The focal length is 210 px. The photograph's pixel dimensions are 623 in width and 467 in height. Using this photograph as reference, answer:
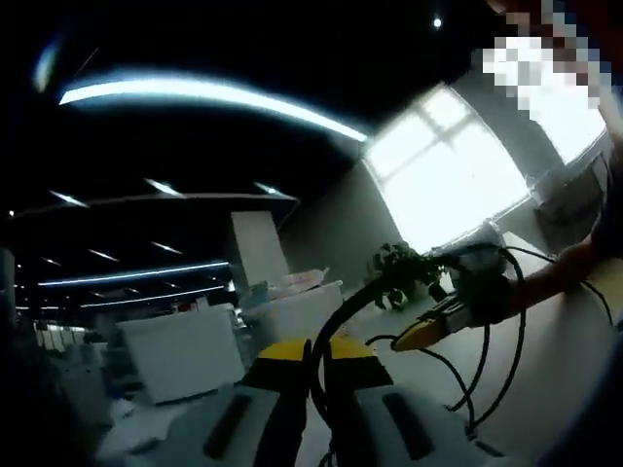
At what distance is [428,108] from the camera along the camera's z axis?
6.587ft

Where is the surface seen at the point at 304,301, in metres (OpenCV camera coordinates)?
(-0.054, 0.232, 0.723)

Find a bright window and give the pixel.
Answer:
(443,165)

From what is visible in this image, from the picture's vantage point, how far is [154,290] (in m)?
4.089

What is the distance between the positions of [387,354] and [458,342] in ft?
0.619

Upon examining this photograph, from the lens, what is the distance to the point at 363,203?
293.9 centimetres

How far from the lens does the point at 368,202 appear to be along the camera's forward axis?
287.6cm

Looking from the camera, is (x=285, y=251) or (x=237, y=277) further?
(x=285, y=251)

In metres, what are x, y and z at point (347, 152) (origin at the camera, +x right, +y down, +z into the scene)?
(0.428, -1.301, 2.933)

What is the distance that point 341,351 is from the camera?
9.0cm

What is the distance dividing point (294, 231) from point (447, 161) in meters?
3.086

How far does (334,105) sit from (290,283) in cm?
222.8

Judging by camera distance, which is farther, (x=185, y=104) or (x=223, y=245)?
(x=223, y=245)

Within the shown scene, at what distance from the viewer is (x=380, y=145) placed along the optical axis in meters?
2.656

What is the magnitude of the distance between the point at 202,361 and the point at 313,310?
44.2 cm

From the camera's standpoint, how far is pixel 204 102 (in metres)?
1.503

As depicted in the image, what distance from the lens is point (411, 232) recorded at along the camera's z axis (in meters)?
2.451

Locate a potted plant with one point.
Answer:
(394,268)

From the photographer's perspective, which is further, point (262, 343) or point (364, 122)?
point (364, 122)
